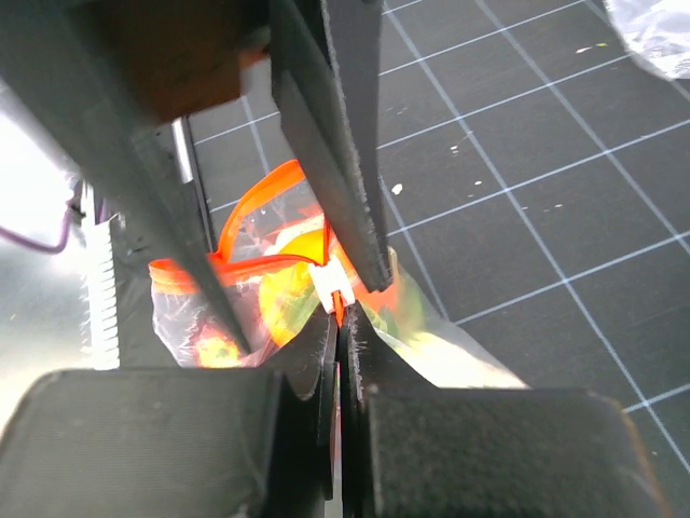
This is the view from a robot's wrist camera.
The z-distance from the camera to the white slider at pixel <332, 288> is 14 cm.
The camera is separated from the spot at <40, 237> by 47 cm.
From the lens, the spot at <125, 77> is about 11 cm away.
The camera depth at the spot at <507, 247> is 39 cm.
The camera depth at the spot at <513, 97> is 46 cm.
Looking through the camera, the spot at <304, 111> is about 12 cm away.
